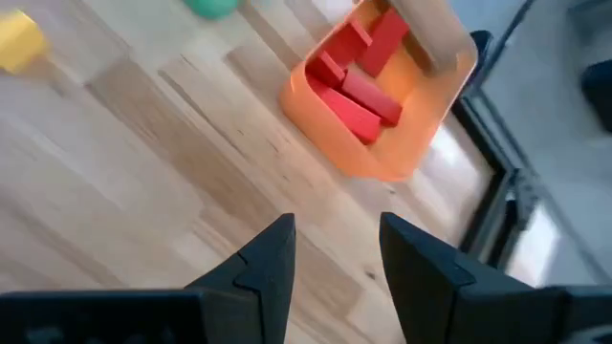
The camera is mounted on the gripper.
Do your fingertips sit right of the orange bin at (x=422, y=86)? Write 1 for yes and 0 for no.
0

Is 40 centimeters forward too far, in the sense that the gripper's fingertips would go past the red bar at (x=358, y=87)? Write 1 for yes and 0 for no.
1

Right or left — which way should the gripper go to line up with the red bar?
right

